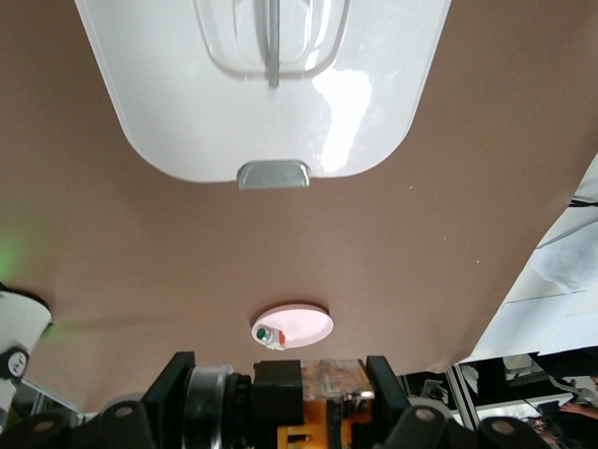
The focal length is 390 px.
farthest of point x=132, y=345 and point x=128, y=219: point x=132, y=345
depth at point x=416, y=412 (millimetres): 109
point x=471, y=321 or point x=447, y=246 nearer camera: point x=447, y=246
point x=207, y=246 depth value (millimetres): 654
point x=132, y=345 to point x=128, y=219 straight line (millimetres): 432
